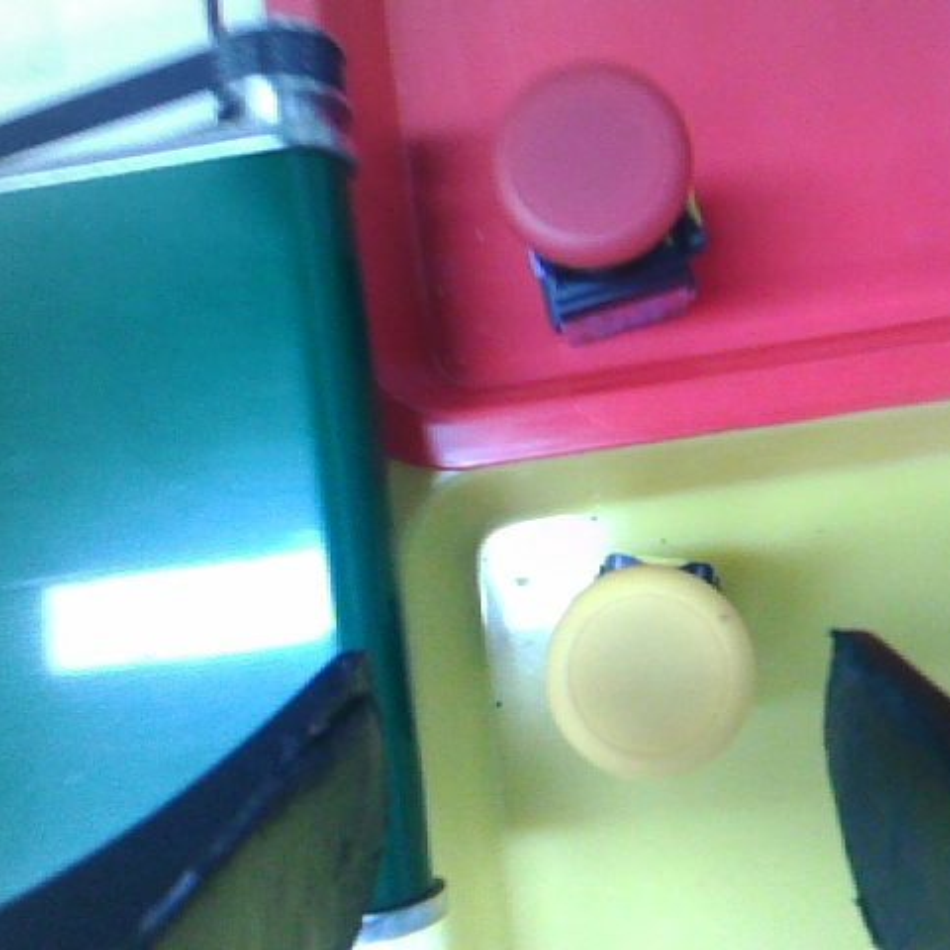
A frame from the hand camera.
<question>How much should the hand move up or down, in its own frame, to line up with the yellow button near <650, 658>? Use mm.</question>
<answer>down: 27 mm</answer>
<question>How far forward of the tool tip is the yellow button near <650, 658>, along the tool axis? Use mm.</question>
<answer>57 mm</answer>
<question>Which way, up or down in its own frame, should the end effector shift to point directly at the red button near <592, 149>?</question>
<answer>up</answer>
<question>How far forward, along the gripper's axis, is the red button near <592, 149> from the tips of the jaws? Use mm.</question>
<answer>96 mm</answer>
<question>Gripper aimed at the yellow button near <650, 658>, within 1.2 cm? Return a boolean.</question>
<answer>false</answer>
